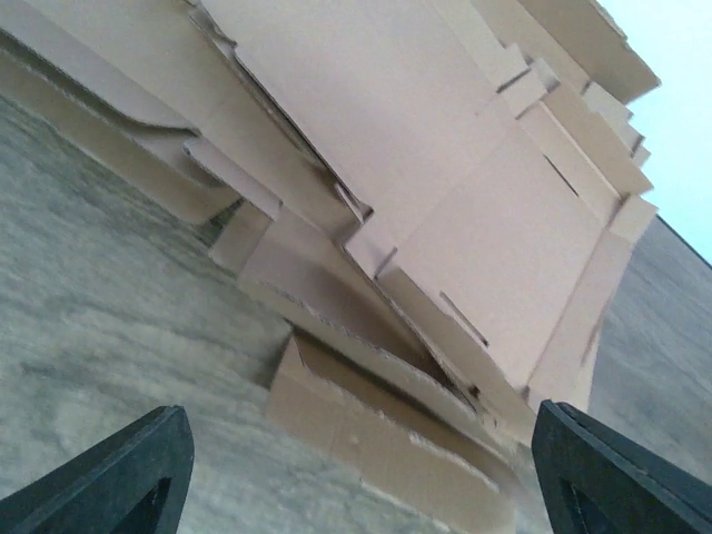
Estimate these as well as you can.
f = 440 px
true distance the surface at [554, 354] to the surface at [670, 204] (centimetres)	33.3
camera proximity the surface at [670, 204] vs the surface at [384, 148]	surface at [384, 148]
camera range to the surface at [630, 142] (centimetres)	44.9
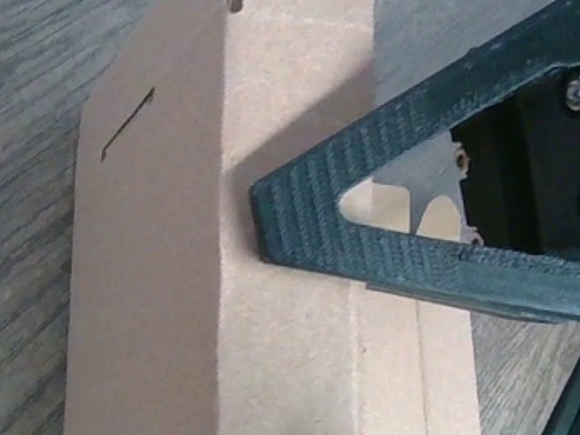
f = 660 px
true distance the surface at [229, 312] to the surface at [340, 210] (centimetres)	2.6
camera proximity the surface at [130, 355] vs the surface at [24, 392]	surface at [130, 355]
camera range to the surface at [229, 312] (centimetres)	11.3
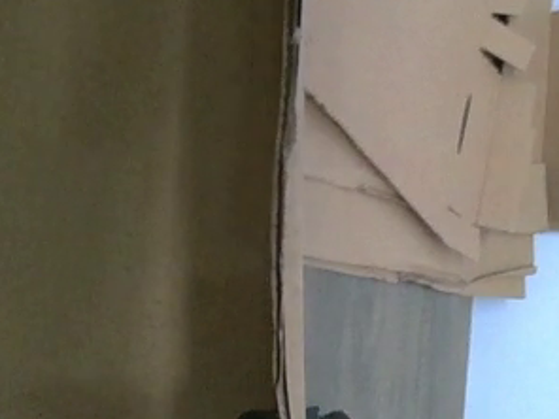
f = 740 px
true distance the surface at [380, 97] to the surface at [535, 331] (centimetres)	28.5
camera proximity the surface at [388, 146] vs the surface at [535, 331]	surface at [388, 146]
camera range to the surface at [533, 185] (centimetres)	57.8
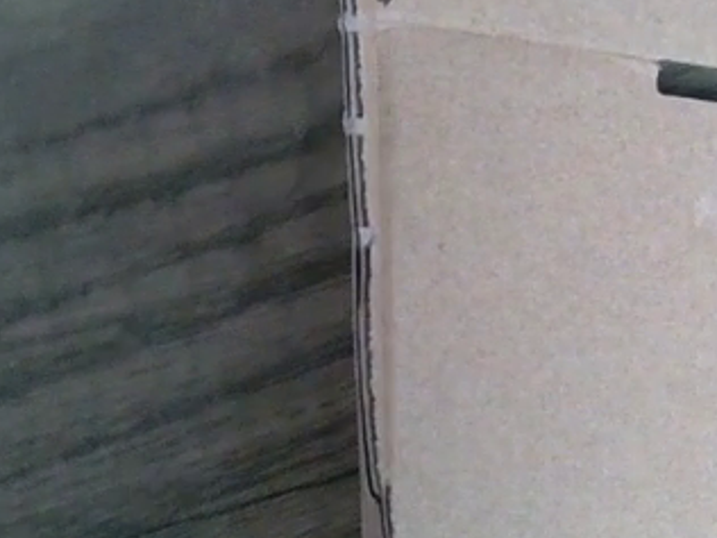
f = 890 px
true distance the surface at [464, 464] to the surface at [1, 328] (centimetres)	6.5
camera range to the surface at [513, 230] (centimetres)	12.5
